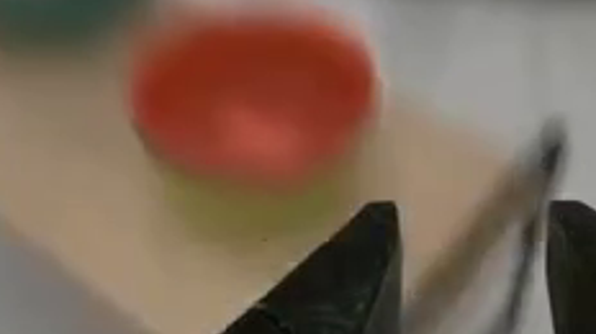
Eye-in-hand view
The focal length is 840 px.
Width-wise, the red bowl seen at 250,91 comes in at 114 millimeters.
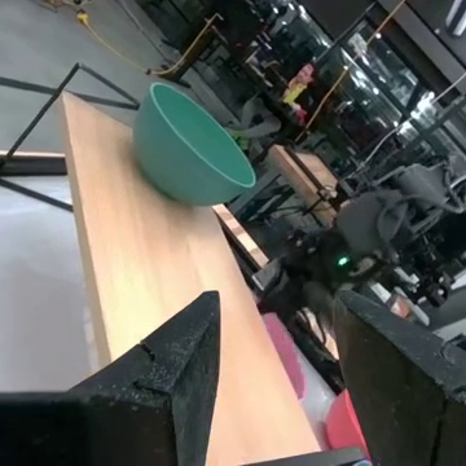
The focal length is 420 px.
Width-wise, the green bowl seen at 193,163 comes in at 129 millimeters.
